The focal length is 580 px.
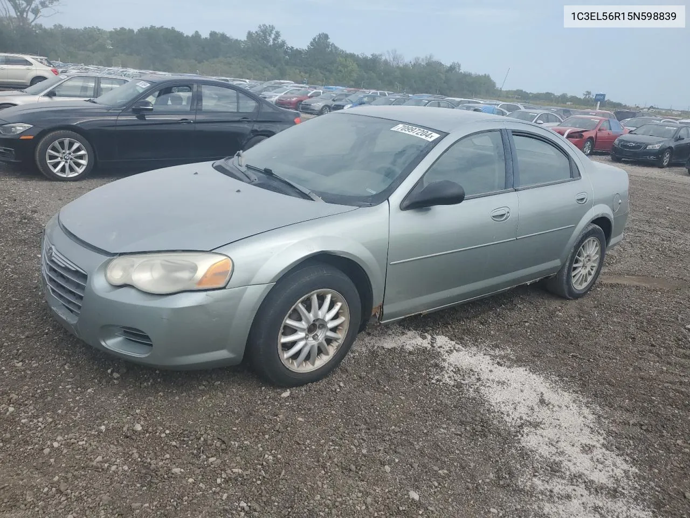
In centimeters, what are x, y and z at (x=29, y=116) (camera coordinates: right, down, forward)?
(-407, -184, 747)

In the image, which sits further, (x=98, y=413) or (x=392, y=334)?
(x=392, y=334)

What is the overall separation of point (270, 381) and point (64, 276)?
4.03ft

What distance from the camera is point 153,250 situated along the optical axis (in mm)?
2867

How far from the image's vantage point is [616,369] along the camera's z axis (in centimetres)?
395

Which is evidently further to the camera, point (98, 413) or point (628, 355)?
point (628, 355)

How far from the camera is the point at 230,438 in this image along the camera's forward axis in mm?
2791

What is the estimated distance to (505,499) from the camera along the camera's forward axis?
2619 mm

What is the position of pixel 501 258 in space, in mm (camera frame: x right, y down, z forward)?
(1125, -6, 4160)

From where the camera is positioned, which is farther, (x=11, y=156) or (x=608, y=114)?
(x=608, y=114)

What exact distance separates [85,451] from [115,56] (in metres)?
74.4

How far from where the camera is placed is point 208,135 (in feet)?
27.7

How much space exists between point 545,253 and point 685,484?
2058mm

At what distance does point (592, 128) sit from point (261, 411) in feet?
62.3

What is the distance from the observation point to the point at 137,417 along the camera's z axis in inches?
113

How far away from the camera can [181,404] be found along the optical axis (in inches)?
119

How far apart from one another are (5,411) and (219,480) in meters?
1.15

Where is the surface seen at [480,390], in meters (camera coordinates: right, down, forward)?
(0.82, 0.80, 3.51)

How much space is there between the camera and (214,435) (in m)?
2.80

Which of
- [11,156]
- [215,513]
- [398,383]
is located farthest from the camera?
[11,156]

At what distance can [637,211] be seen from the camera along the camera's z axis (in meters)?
9.45

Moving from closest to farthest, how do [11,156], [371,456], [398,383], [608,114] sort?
[371,456] < [398,383] < [11,156] < [608,114]

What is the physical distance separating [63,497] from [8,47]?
57.1 m
